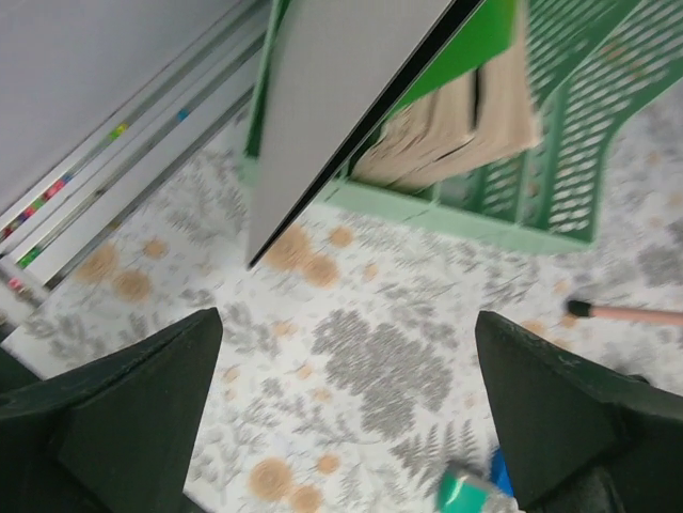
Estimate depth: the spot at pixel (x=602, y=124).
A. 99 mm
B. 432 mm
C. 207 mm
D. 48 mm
B. 432 mm
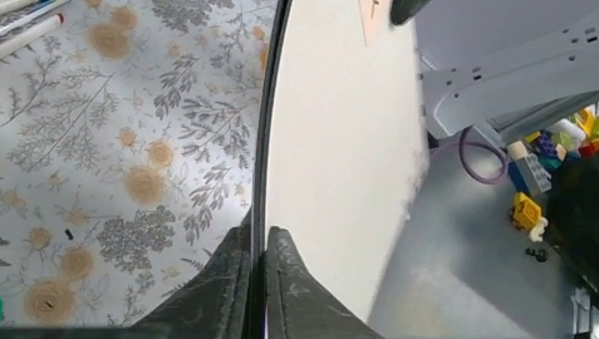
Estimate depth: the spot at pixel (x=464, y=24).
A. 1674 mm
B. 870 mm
B. 870 mm
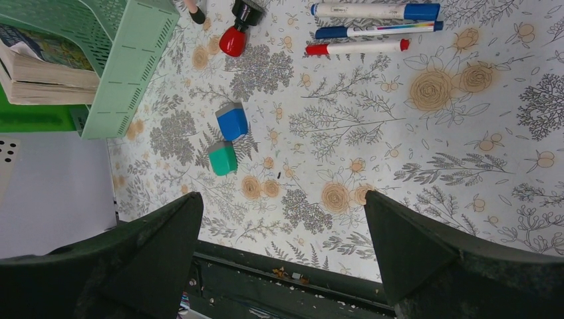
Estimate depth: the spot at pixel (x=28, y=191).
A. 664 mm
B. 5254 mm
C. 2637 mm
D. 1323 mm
A. 664 mm
